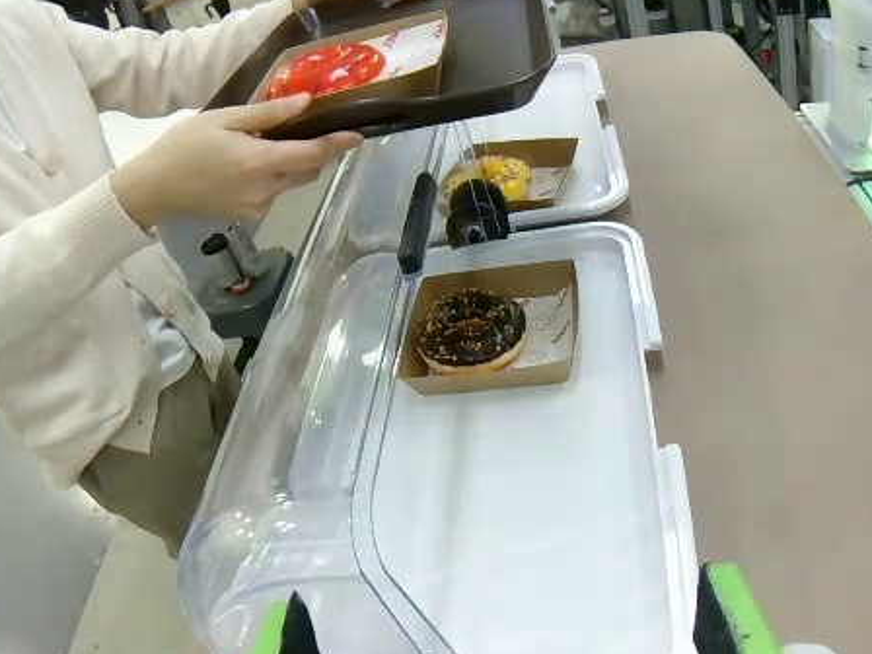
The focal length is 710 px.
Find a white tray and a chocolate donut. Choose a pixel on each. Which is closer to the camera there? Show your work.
White tray: at (569, 104), depth ≈ 87.9 cm
Chocolate donut: at (473, 327), depth ≈ 58.0 cm
Compare the depths: 58.0 < 87.9
Closer to the camera: chocolate donut
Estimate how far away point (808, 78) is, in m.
2.274
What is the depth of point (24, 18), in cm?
58.8
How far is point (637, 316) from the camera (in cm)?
54.8
